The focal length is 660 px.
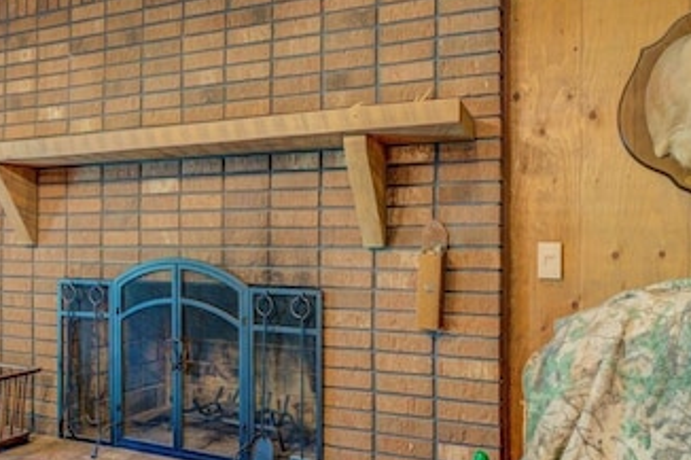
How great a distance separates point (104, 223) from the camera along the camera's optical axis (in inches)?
106

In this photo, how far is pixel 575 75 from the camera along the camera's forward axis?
2149mm

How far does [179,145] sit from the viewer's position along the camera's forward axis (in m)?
2.21

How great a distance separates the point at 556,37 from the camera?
218 centimetres

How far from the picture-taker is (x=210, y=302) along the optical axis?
2464mm

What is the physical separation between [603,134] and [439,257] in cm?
61

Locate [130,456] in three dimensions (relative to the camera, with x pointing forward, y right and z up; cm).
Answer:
(246, -85, -89)

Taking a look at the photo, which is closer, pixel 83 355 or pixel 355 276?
pixel 355 276

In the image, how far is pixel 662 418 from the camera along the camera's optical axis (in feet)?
4.81

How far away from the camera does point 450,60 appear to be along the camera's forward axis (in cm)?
220

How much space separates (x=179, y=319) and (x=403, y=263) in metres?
0.91

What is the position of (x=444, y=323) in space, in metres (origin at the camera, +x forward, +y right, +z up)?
(2.13, 0.31, -0.31)

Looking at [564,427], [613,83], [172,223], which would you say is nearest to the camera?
[564,427]

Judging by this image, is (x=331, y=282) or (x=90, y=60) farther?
(x=90, y=60)

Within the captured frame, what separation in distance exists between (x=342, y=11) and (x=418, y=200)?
28.2 inches

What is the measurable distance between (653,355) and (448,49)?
1148 millimetres

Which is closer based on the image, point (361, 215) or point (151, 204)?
point (361, 215)

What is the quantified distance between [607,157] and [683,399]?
86 cm

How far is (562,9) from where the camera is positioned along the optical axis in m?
2.18

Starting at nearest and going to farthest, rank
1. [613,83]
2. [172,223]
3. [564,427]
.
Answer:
[564,427] → [613,83] → [172,223]

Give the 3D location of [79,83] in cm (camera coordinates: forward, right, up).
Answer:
(275, -113, 61)

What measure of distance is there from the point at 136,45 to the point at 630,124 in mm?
1836

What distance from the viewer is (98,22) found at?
2731 millimetres
